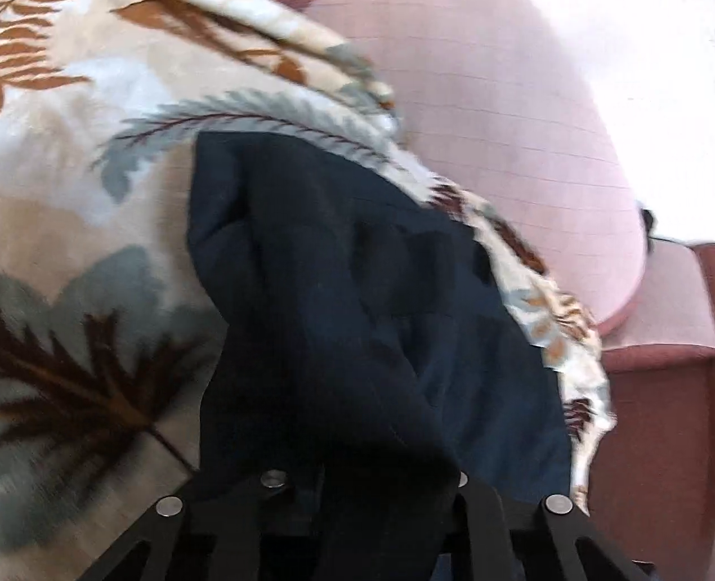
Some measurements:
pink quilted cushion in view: Y
